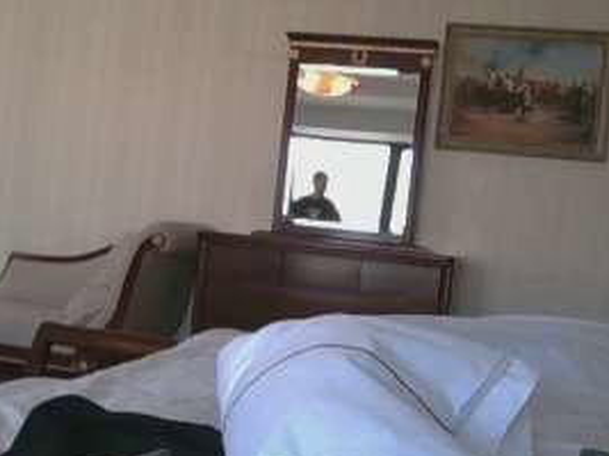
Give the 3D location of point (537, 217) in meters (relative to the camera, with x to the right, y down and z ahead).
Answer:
(1.091, -0.047, 4.193)

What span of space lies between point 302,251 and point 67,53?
176.5 cm

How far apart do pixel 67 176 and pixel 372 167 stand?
1.606m

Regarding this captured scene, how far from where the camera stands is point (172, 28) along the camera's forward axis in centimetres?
460.9

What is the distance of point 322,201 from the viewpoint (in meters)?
4.387

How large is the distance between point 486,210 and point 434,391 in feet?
11.169

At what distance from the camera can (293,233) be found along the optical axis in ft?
14.348

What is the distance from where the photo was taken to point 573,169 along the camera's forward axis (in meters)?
4.163

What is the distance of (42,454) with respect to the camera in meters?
1.013

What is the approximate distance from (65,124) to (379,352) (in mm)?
4065

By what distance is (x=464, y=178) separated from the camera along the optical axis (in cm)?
427.5

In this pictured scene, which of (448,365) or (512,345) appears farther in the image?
(512,345)

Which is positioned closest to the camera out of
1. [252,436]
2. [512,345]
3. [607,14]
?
[252,436]

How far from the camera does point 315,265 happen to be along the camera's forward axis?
393.8cm

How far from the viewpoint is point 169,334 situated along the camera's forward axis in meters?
4.322

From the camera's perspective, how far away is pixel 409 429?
30.87 inches

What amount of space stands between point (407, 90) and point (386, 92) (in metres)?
0.099

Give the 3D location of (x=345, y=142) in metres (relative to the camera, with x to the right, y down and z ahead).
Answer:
(0.201, -0.412, 4.367)

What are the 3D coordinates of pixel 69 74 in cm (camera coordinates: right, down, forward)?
(-121.6, -79.7, 472.5)

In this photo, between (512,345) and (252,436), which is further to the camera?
(512,345)

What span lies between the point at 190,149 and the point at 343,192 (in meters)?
0.821

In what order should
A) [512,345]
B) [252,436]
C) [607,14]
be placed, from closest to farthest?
[252,436]
[512,345]
[607,14]
